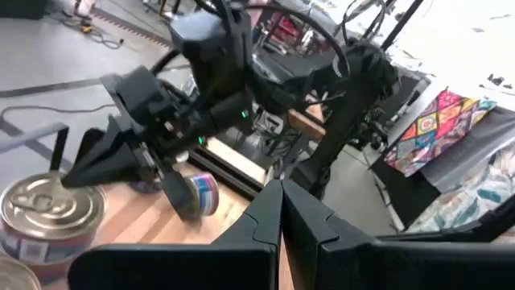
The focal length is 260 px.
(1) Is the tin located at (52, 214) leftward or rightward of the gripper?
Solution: Left, judging by the image.
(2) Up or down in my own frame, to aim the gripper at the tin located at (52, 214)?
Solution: Move down.
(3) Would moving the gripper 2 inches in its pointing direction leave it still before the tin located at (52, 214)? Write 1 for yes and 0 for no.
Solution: 1
